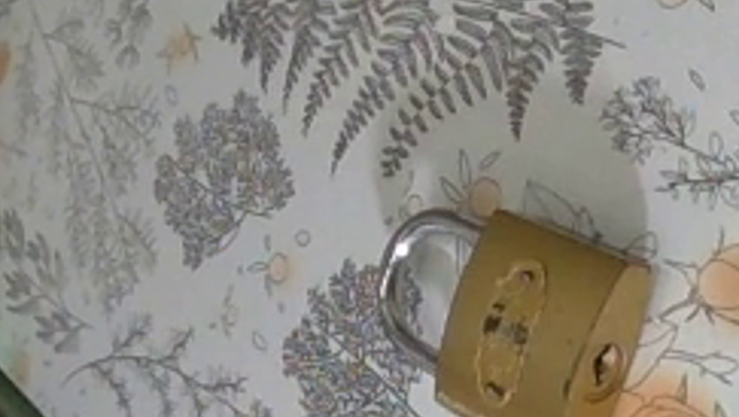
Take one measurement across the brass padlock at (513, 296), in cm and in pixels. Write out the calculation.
Physical size: about 4.7 cm
Endpoints: (463, 416), (543, 225)
Apparent size = sqrt((543 - 463)^2 + (416 - 225)^2) = 207 px
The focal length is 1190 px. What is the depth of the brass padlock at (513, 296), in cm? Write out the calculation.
Distance from the camera = focal length * physical size / apparent size = 1190 * 4.7 / 207 = 27.0 cm
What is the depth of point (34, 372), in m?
0.458
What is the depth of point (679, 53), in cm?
25.2
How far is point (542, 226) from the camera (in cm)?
26.1
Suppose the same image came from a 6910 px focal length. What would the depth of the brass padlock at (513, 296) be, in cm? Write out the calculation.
Distance from the camera = focal length * physical size / apparent size = 6910 * 4.7 / 207 = 156.9 cm
